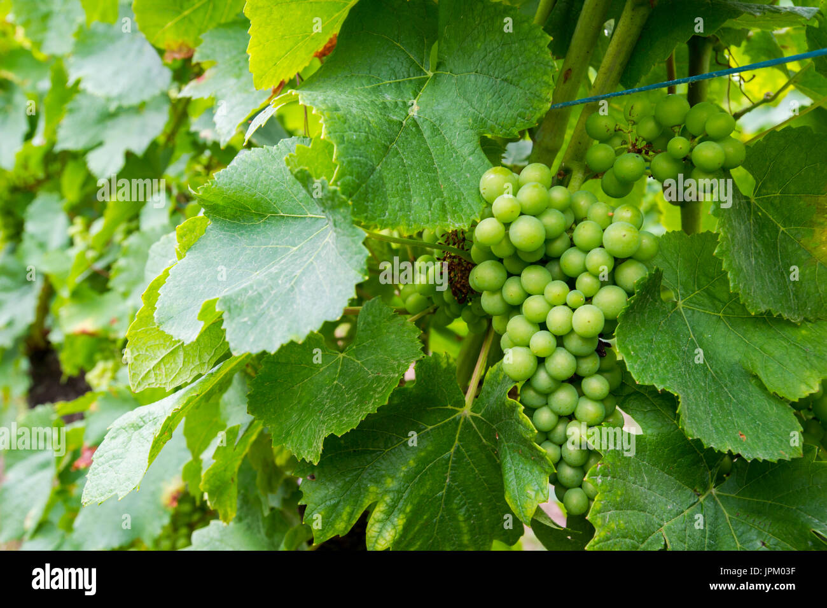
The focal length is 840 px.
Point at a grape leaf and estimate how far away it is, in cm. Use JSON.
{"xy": [421, 469], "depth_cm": 37.6}
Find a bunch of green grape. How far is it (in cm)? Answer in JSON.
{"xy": [557, 307], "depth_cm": 34.5}
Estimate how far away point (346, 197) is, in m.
0.315
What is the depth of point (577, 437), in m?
0.344
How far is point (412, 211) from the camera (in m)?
0.330
